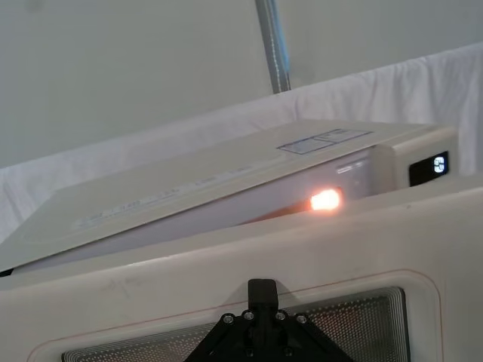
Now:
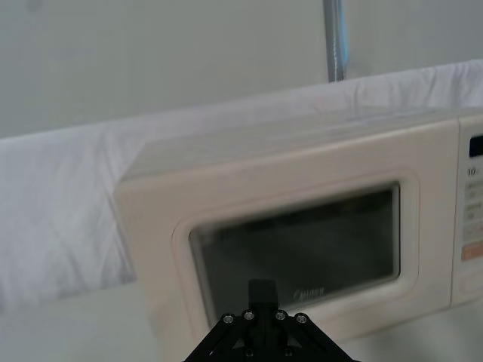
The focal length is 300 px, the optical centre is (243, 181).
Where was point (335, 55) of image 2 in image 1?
[276, 62]
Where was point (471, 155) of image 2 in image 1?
[412, 184]
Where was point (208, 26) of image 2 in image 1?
[134, 42]
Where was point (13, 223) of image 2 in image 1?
out of view
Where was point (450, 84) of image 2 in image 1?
[391, 85]
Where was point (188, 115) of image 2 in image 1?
[110, 148]
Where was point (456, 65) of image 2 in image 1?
[395, 67]
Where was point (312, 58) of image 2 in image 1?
[252, 67]
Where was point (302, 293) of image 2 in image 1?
out of view
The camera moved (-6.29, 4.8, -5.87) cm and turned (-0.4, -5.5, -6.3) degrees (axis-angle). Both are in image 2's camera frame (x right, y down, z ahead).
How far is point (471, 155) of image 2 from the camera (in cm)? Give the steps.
In image 1: (412, 184)
Lens distortion: small
Without the rotation = (412, 184) rotated by (0.4, 5.5, 6.3) degrees = (451, 203)
Parallax in y = 203 - 155 = 48 px
Pixels from centre = 203 - 181 = 22 px
Depth = (focal length * move down - pixels from centre * move ahead) / parallax = (300 * 4.8 - 22 * (-5.87)) / 48 = (1440 - (-129.14)) / 48 = 1569.14 / 48 = 32.7 cm
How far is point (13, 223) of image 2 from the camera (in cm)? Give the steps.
In image 1: out of view, so can't triangulate
Depth ~ 56.4 cm
